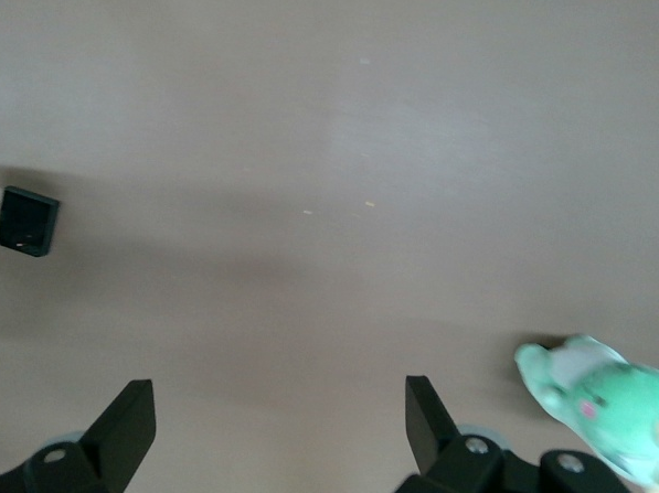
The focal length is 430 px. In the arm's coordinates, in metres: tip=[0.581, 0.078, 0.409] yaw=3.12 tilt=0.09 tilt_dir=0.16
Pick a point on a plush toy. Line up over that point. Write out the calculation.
Plush toy: pixel (604, 396)
Where the gripper would land: (325, 234)
Gap right in the image ≈ 0.278 m
Gap up in the image ≈ -0.139 m
Image right, in the arm's axes = (cos(yaw), sin(yaw)) = (cos(3.12), sin(3.12)) = (-1.000, 0.022)
Image up, in the arm's axes = (-sin(yaw), cos(yaw)) = (-0.022, -1.000)
Move = gap right * image right + gap up * image up = 0.278 * (-1.000, 0.022) + (-0.139) * (-0.022, -1.000) = (-0.275, 0.145) m
New position = tip + move = (0.581, 0.078) + (-0.275, 0.145) = (0.306, 0.223) m
Length of the move = sqrt((-0.275)^2 + 0.145^2) = 0.311 m
Lined up before moving (within 0.02 m)? 0.311 >= 0.02, so no
